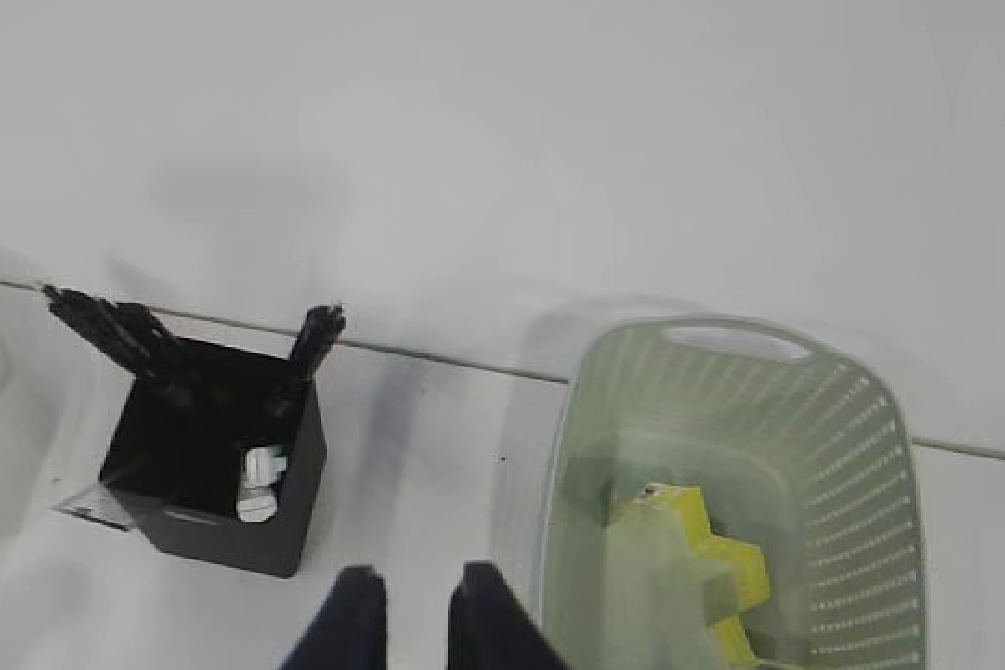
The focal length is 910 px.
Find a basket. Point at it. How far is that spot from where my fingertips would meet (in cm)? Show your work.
Where the fingertips would meet: at (413, 592), depth ≈ 12.1 cm
Basket: at (864, 605), depth ≈ 41.5 cm
Ahead = object depth − fingertip depth = 41.5 − 12.1 = 29.4 cm
Right of the fingertips ≈ 20.1 cm
Down from the fingertips ≈ 6.7 cm
Straight-line distance = √(ahead² + right² + down²) = √(29.4² + 20.1² + 6.7²) = 36.2 cm
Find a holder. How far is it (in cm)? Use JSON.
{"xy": [205, 481], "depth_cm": 39.0}
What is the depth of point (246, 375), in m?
0.407
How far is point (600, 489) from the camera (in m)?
0.484
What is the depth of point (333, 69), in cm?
59.6
